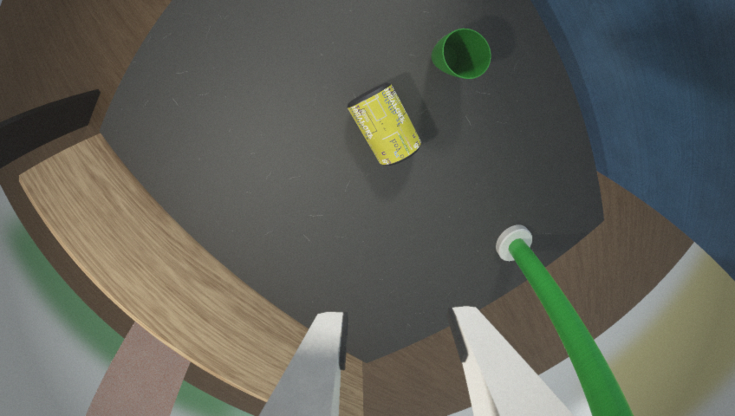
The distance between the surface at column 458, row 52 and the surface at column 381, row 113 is 0.174 m.
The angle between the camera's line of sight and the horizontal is 62°.
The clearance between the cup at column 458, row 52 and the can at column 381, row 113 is 0.074 m.
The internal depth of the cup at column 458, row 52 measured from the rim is 0.099 m.
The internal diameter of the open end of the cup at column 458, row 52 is 0.065 m.
